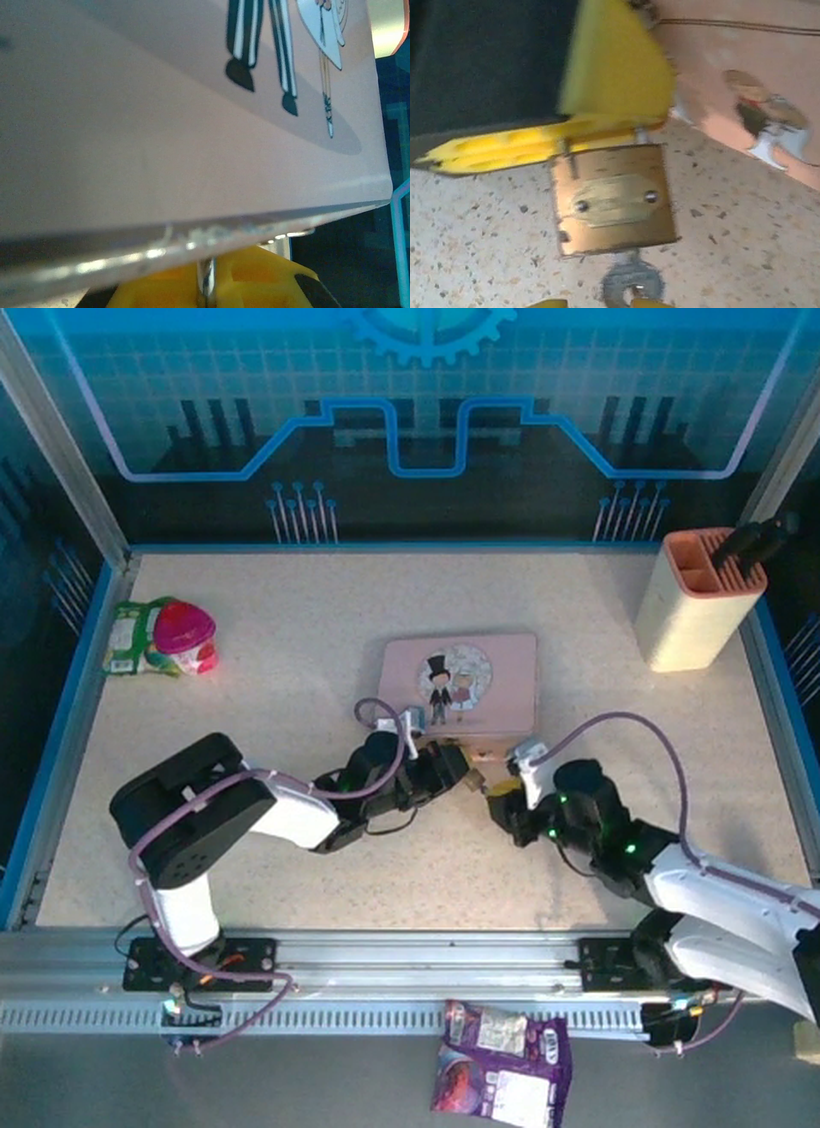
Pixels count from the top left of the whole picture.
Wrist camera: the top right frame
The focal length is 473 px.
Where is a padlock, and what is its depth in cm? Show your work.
Position in the image: (611, 199)
Opposite edges: (558, 234), (672, 216)
Apparent span = sqrt((672 - 558)**2 + (234 - 216)**2) = 115 px
True span ~ 2.9 cm
Distance = focal length * true span / apparent span = 473 * 2.9 / 115 = 11.9 cm
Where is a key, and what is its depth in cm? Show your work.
Position in the image: (628, 282)
Opposite edges: (601, 298), (657, 270)
Apparent span = sqrt((657 - 601)**2 + (298 - 270)**2) = 63 px
True span ~ 1.6 cm
Distance = focal length * true span / apparent span = 473 * 1.6 / 63 = 12.0 cm
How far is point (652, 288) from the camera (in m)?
0.12
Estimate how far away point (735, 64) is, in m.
0.12
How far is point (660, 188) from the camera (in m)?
0.12
